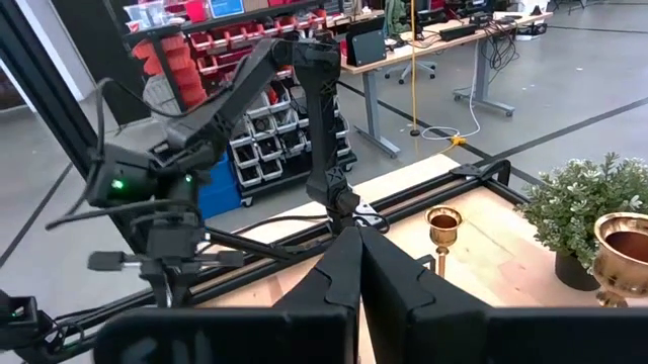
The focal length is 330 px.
Query: Depth estimate for point (272, 149), please.
Result: 2.39 m.
Query: What is the range offset of point (524, 109) behind point (617, 288)?
Result: 2.90 m.
Query: Point (52, 213) — depth?
Result: 2.80 m.
Query: How far is point (524, 109) from point (617, 288)?
Result: 3.47 m.
Query: Which has the larger distance to the camera, point (404, 237) or point (116, 128)?
Result: Point (116, 128).
Query: depth of point (87, 42)
Result: 4.08 m.
